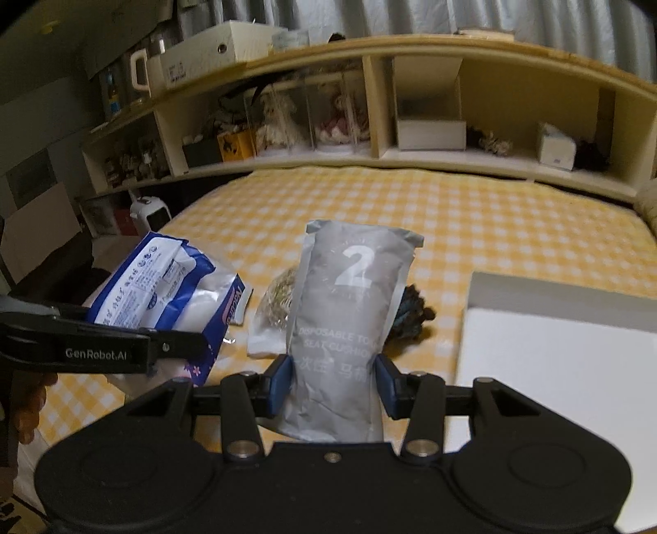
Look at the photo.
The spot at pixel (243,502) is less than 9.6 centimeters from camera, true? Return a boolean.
true

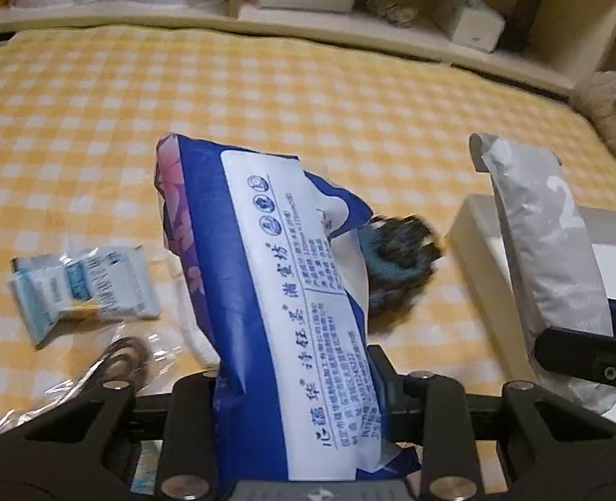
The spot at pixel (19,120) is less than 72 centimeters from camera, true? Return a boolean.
true

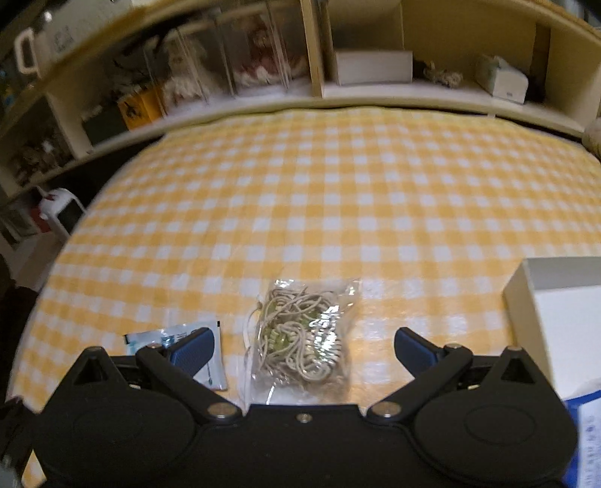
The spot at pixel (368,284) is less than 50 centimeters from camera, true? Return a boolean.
true

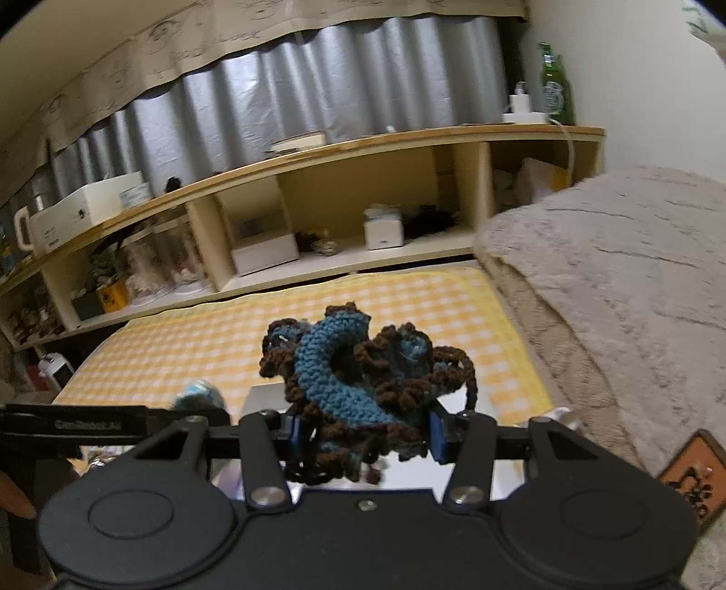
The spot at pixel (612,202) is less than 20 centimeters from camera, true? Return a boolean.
false

